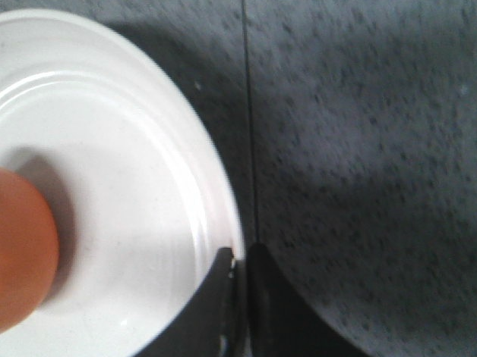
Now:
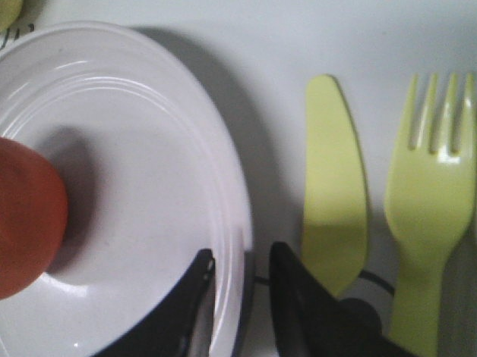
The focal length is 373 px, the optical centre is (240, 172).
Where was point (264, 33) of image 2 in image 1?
out of view
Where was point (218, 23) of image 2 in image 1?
out of view
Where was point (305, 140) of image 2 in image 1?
out of view
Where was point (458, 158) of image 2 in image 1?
out of view
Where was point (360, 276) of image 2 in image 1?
out of view
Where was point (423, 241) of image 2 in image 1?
out of view
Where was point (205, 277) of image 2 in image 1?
on the gripper
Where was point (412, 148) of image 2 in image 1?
out of view
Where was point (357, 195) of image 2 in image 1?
out of view
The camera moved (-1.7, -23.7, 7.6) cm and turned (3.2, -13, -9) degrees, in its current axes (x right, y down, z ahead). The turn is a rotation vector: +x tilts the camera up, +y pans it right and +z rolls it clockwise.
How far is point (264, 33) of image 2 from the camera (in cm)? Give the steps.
In image 1: out of view, so can't triangulate
Depth by eye: about 15.4 cm
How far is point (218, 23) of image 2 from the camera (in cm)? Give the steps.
In image 1: out of view, so can't triangulate
Depth by eye: about 16.4 cm
